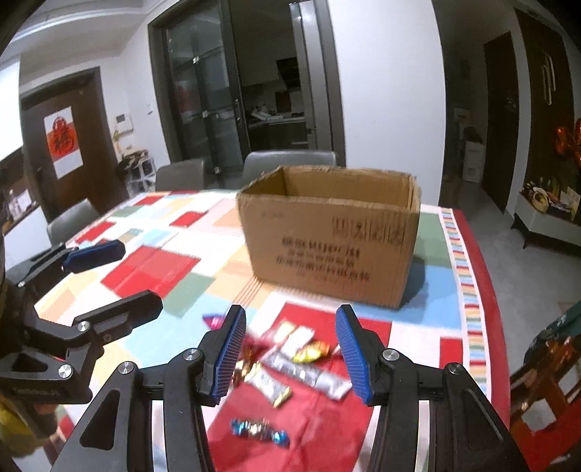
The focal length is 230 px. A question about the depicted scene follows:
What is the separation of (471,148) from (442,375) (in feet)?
11.451

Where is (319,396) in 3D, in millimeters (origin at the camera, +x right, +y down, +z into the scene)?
(31, 172, 207)

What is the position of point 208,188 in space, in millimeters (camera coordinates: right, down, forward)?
(-337, -200, 910)

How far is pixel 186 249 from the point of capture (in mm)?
498

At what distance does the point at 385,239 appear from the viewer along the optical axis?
0.238 metres

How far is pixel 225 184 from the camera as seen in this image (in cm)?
194.1

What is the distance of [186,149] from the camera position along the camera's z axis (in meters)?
1.890

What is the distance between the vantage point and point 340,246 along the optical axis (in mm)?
268

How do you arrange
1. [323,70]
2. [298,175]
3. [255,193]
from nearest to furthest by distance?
1. [255,193]
2. [298,175]
3. [323,70]

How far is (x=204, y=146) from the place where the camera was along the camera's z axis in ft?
5.906

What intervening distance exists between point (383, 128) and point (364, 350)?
1326mm

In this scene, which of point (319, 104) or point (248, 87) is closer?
point (319, 104)

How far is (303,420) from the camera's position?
0.183 metres

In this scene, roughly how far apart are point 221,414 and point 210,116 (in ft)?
6.303

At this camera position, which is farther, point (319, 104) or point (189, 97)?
point (189, 97)

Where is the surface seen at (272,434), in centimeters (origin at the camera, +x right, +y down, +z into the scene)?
(-1.8, 19.2, 16.5)

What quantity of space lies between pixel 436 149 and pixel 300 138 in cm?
251.2

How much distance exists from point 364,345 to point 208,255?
17.10 inches

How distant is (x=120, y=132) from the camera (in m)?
1.756

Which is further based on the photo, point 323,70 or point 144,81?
point 144,81

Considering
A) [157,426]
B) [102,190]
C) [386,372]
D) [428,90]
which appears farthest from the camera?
[102,190]

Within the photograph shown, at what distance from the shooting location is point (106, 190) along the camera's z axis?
180.9cm

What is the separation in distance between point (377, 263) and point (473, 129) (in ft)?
11.374
